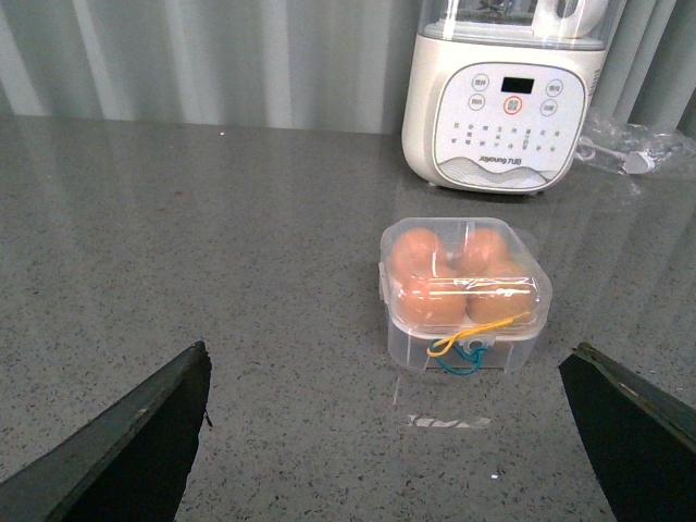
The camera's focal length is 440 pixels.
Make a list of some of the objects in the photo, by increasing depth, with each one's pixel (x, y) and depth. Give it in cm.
clear plastic container: [456, 293], 25.8 cm
yellow rubber band: [448, 342], 26.0 cm
teal hair tie: [475, 358], 26.9 cm
white blender: [500, 92], 44.5 cm
clear plastic bag: [606, 144], 64.9 cm

